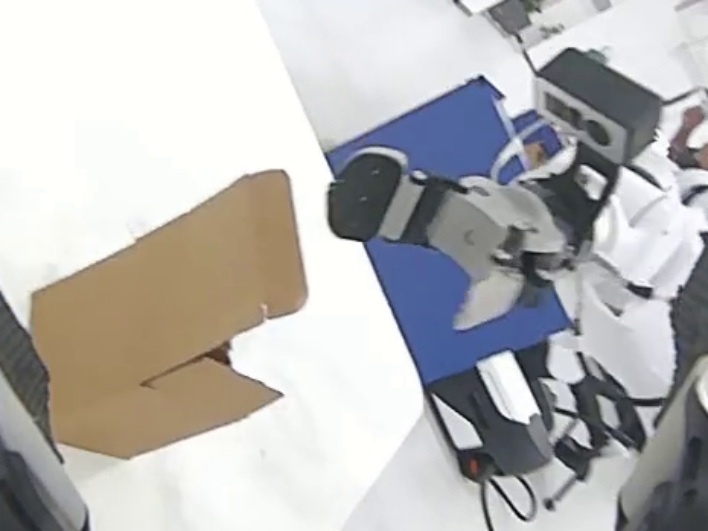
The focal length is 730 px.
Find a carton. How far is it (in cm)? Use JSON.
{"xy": [169, 312], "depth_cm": 35.4}
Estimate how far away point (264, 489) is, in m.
0.524
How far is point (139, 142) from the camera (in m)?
0.578
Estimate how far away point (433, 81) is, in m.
5.445
